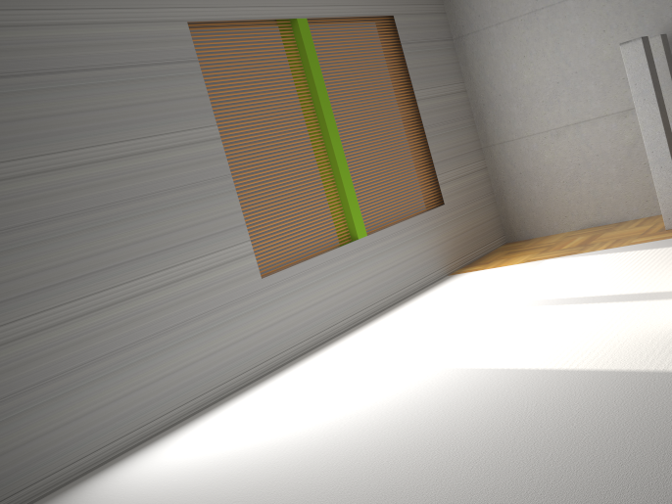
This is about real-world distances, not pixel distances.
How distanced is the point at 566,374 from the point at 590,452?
3.45ft

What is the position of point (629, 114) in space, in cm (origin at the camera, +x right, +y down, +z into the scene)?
(290, -136, 836)

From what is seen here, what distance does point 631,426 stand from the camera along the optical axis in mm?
3408

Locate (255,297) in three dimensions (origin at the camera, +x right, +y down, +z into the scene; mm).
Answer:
(-582, 325, 6344)

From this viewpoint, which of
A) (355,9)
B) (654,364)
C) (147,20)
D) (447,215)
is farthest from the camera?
(447,215)

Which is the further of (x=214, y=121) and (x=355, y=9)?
(x=355, y=9)

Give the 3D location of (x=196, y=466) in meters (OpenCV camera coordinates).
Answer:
(-0.72, 1.12, 4.61)

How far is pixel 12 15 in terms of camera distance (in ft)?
16.9

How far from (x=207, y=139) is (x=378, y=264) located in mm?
2084

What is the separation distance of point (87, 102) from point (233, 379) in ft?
6.83

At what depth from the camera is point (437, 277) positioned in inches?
326

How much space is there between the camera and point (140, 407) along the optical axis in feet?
17.8

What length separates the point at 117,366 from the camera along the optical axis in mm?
5352

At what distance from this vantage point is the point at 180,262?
5859 mm

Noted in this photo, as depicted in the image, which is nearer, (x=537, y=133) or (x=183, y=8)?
(x=183, y=8)

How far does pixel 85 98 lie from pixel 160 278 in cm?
123

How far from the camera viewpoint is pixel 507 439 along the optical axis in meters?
3.66

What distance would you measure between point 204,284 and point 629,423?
3.32 meters

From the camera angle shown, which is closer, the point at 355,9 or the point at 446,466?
the point at 446,466

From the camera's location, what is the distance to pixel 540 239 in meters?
9.09

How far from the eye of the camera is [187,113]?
611 cm

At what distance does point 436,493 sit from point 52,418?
8.39 feet

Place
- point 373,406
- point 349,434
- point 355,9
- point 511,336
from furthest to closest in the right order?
point 355,9
point 511,336
point 373,406
point 349,434
